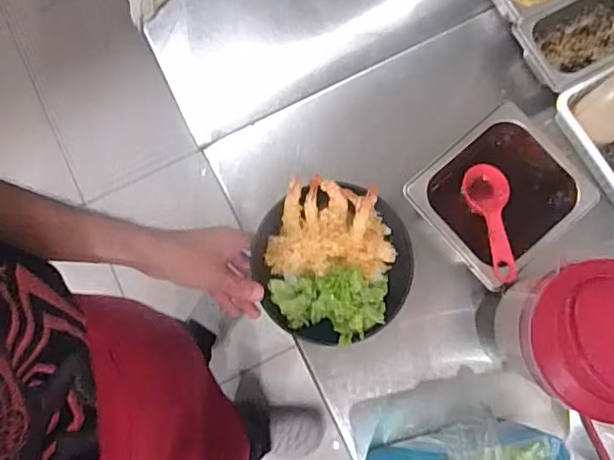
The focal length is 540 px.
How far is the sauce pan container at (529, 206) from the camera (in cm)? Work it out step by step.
Opposite edges: (444, 245), (561, 148)
True size ≈ 19.5 cm
Apparent size = √((561 − 444)² + (245 − 148)²) = 152 px
Distance from the camera = focal length × true size ÷ apparent size = 540 × 19.5 ÷ 152 = 69.3 cm
